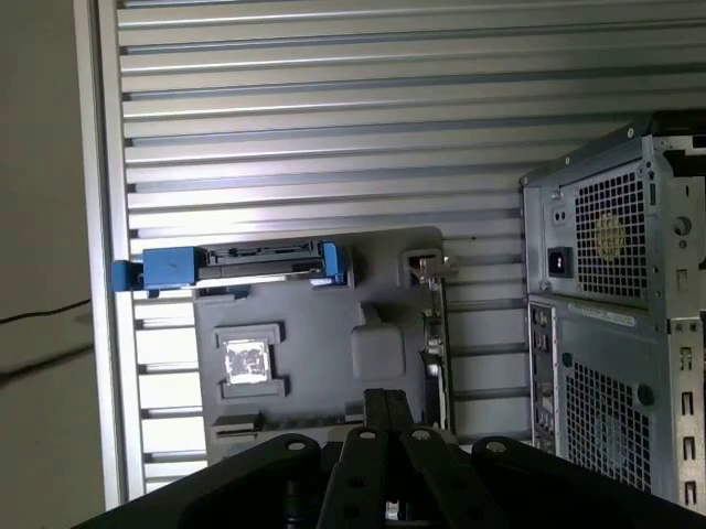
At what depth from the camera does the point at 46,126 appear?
1154 millimetres

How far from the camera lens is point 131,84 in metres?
0.374

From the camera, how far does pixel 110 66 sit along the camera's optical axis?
0.374 m

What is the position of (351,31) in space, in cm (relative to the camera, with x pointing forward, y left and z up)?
(37.3, 0.2, 20.5)

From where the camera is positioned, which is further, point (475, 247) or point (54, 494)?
point (54, 494)

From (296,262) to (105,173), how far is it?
0.854 ft

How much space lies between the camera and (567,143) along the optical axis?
1.232 feet

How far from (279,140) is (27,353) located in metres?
1.196

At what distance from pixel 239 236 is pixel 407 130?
171 mm

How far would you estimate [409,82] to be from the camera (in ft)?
1.228

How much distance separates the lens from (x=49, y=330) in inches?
46.05

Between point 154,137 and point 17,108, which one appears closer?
point 154,137

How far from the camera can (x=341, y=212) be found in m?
0.377

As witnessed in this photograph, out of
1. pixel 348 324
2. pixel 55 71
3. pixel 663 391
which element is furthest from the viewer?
pixel 55 71

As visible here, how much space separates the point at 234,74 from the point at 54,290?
1.084m

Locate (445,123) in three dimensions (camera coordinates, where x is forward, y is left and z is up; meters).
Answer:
(0.375, -0.079, 0.125)

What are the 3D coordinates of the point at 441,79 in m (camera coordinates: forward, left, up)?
(0.374, -0.076, 0.163)

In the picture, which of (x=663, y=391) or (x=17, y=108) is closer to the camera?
(x=663, y=391)

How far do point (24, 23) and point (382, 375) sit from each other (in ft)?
4.785

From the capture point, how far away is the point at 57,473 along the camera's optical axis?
1182 mm

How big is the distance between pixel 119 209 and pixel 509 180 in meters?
0.339

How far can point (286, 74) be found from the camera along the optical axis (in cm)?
37.4

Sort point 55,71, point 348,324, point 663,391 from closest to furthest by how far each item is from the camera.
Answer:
point 663,391
point 348,324
point 55,71
